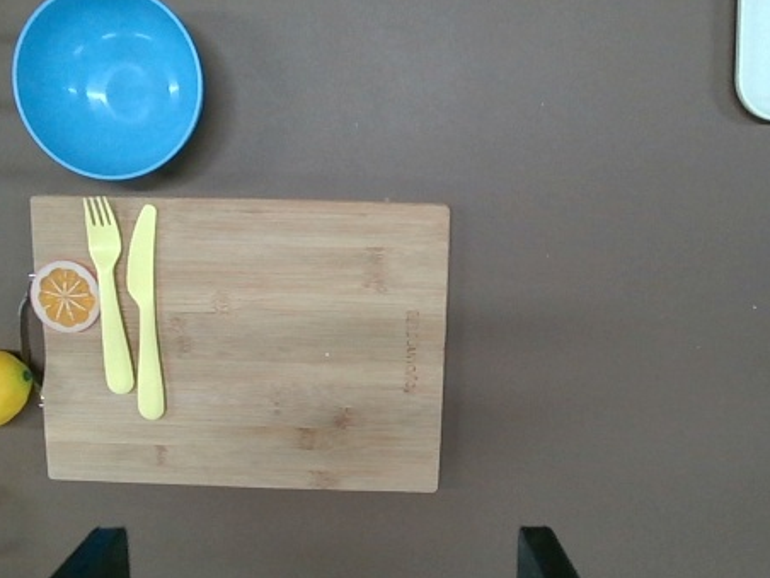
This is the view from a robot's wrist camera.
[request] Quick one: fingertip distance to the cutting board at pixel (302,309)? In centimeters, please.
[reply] 36.6 cm, roughly.
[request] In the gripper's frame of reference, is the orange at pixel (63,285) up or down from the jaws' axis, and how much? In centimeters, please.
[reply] Move the gripper 3.6 cm up.
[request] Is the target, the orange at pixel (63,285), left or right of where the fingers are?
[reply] My answer: left.
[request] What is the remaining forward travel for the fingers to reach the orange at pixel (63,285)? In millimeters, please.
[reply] Estimated 362 mm.
